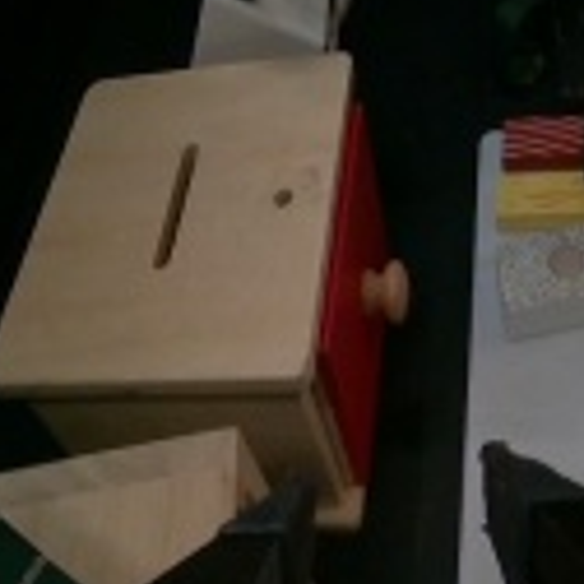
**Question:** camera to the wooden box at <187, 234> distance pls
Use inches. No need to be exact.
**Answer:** About 13 inches.

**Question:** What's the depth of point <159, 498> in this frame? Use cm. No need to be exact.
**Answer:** About 24 centimeters.

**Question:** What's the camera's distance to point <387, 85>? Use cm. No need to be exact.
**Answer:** About 49 centimeters.

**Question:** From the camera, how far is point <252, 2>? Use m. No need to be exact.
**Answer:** About 0.37 meters.

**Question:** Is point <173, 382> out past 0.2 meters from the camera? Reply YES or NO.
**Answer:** YES.

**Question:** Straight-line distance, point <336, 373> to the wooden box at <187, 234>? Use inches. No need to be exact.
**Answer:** About 3 inches.

